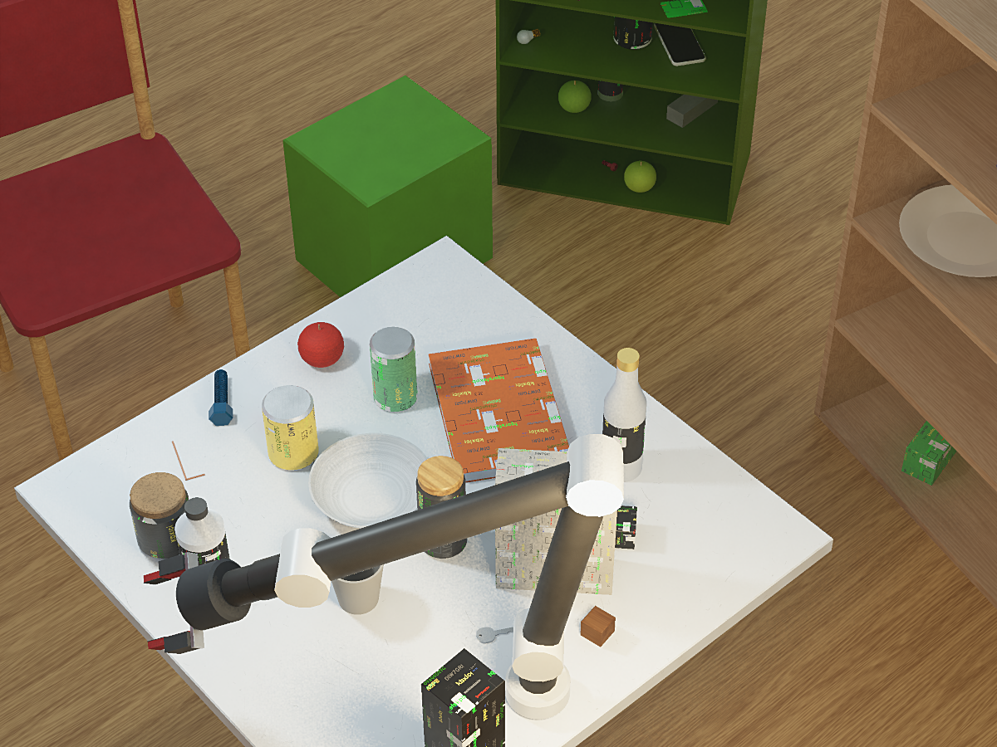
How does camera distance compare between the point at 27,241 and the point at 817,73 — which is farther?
the point at 817,73

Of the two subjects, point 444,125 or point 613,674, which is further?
point 444,125

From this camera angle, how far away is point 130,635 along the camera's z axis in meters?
3.582

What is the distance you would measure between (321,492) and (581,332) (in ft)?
4.641

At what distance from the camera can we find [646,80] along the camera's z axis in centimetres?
414.2

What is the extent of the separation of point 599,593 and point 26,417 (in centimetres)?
168.8

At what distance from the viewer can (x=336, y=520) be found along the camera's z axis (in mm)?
2731

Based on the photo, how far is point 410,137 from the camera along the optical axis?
4.023 meters

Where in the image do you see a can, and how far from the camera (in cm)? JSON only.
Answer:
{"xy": [393, 368], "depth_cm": 285.3}

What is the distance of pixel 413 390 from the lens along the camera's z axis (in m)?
2.910

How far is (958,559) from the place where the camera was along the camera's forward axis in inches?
144.61

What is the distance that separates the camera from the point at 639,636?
264.1 centimetres

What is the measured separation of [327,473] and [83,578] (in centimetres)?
103.6

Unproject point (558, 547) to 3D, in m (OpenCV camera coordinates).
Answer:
(0.071, 0.206, 2.327)

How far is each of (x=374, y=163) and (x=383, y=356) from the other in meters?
1.198

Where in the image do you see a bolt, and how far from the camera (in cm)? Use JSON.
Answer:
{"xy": [220, 405], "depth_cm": 289.5}

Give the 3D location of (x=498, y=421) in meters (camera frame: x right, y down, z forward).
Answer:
(-0.001, 0.070, 2.883)

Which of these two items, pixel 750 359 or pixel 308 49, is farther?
pixel 308 49

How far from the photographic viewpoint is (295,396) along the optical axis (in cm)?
279.9
